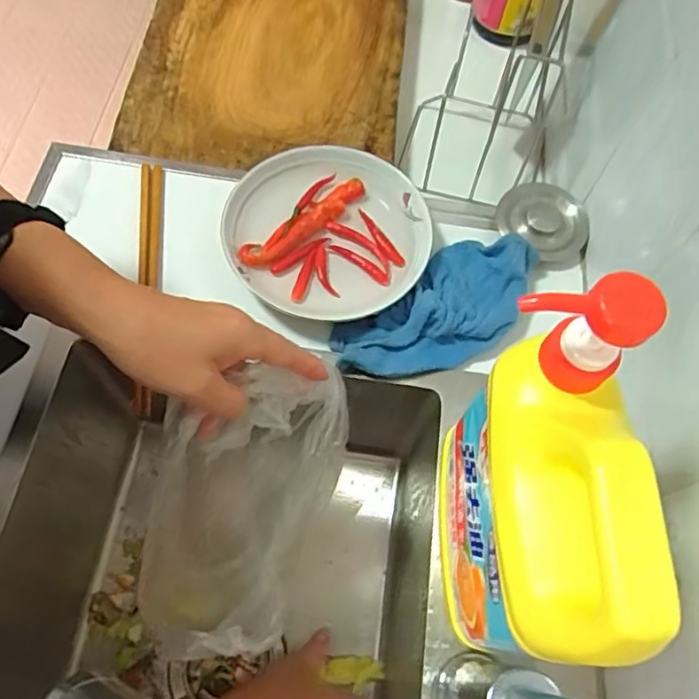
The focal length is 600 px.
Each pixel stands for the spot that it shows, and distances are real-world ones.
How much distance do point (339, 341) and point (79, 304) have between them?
22.4cm

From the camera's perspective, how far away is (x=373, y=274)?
1.680 feet

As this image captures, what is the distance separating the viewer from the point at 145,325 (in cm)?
32.4

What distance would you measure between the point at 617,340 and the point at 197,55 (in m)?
0.67

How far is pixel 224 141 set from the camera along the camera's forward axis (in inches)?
25.94

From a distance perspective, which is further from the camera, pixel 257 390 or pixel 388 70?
pixel 388 70

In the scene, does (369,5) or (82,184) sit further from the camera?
(369,5)

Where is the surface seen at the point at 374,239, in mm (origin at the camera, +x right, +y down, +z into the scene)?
(22, -97, 524)

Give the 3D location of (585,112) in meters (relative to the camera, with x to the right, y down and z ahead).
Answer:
(0.281, -0.283, 0.710)

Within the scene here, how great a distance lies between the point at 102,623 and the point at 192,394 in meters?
0.37

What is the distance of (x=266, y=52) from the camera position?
2.421ft

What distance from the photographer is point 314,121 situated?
2.245 feet

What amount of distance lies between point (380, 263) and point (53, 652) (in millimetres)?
482

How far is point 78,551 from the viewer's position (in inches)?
22.98

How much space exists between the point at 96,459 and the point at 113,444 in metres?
0.02

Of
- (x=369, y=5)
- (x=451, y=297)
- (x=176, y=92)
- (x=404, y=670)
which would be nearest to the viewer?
(x=451, y=297)

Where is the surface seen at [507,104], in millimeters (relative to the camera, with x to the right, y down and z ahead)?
(190, -294, 715)

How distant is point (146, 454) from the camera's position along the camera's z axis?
2.166 ft

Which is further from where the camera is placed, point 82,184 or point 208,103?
point 208,103

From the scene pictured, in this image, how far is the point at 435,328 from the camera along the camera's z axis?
0.49 metres

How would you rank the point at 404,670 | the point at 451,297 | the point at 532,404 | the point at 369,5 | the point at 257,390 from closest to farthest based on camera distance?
the point at 532,404 → the point at 257,390 → the point at 451,297 → the point at 404,670 → the point at 369,5

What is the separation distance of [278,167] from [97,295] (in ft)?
0.85

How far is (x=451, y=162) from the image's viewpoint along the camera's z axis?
809mm
